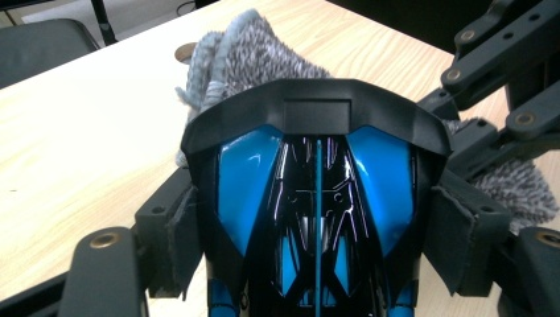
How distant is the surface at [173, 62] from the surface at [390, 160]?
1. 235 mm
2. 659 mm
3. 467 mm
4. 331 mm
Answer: 4
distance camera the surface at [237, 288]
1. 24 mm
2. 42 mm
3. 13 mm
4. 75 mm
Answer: 4
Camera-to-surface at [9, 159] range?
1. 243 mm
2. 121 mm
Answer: 1
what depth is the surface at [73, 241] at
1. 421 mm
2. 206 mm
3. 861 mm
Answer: 2
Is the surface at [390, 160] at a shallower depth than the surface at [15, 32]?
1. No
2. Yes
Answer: 2
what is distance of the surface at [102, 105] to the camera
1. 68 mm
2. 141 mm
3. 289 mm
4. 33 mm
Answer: 3
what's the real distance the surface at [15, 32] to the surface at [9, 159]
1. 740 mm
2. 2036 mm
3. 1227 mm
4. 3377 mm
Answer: 1
